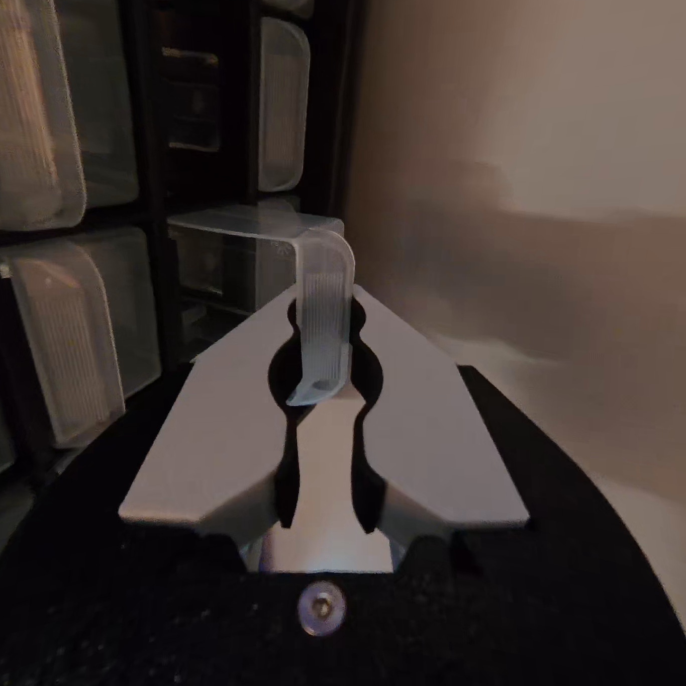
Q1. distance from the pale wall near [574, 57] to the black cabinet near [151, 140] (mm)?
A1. Just about 150 mm.

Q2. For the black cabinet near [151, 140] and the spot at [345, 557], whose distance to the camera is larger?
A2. I'd go with the spot at [345, 557].

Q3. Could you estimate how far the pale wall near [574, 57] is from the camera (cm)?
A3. That's 14.7 cm.

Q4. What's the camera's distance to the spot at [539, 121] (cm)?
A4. Estimated at 15.9 cm.

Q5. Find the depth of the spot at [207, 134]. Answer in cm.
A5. Close to 14.2 cm.

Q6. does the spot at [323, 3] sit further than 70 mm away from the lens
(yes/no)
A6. Yes

